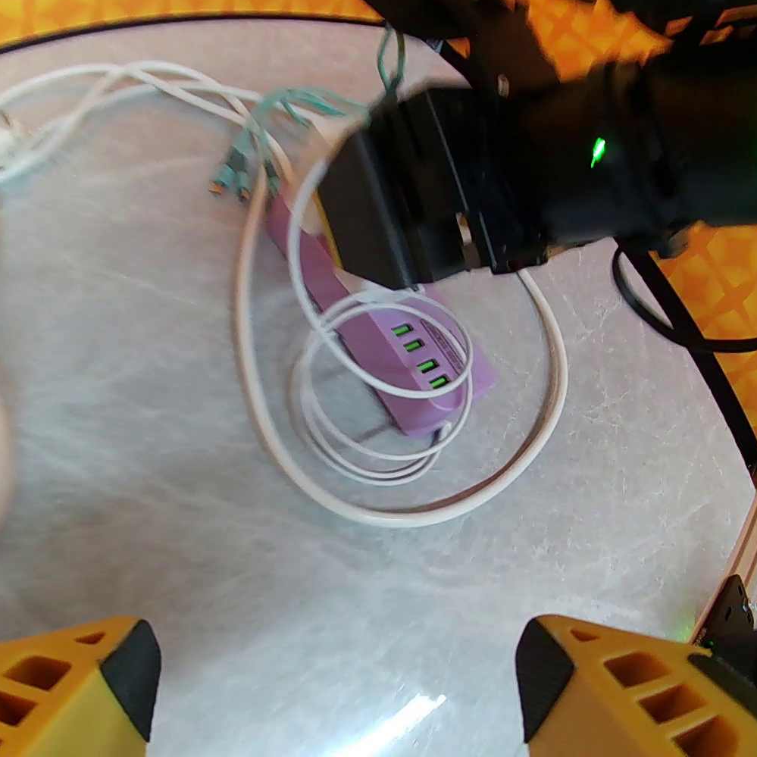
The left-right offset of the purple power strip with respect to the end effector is 3.5 centimeters to the right.
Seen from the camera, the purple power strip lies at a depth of 24.5 centimeters.
